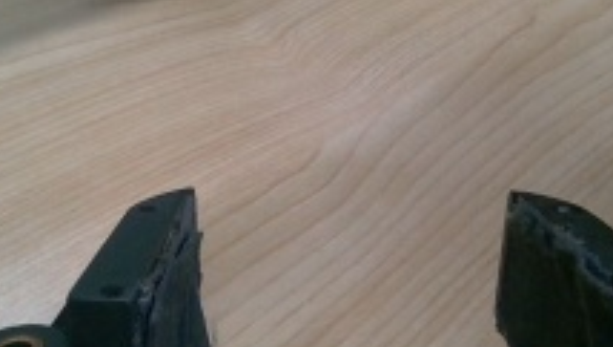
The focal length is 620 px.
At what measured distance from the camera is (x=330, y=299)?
197 millimetres

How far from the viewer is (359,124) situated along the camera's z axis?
24.2 cm

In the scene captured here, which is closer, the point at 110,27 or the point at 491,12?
the point at 110,27

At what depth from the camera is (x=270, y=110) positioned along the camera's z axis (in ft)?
0.763

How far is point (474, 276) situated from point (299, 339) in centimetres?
7.1

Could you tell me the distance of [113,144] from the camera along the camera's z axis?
0.668ft

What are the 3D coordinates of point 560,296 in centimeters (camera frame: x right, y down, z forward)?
(3.5, 1.7, 8.7)

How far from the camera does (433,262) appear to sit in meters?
0.217

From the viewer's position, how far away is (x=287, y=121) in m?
0.232

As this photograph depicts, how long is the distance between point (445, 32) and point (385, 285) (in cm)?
13.6

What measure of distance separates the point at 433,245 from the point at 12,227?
0.454 ft

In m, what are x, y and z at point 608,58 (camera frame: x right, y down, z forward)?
(0.151, -0.057, 0.320)

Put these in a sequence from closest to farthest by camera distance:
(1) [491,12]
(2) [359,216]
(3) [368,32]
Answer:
(2) [359,216] → (3) [368,32] → (1) [491,12]

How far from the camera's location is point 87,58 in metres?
0.220

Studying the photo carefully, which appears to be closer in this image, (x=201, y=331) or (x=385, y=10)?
(x=201, y=331)

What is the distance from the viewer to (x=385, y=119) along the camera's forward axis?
248mm

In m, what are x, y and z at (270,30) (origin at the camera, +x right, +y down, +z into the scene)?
(-0.015, -0.057, 0.256)

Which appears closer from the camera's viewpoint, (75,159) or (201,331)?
(201,331)

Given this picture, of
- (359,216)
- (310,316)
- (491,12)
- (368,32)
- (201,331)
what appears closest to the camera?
(201,331)

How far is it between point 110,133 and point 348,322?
0.099 m

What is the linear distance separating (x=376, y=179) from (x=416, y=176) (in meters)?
0.017

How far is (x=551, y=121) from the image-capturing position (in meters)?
0.279

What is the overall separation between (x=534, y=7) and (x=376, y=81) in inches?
4.64
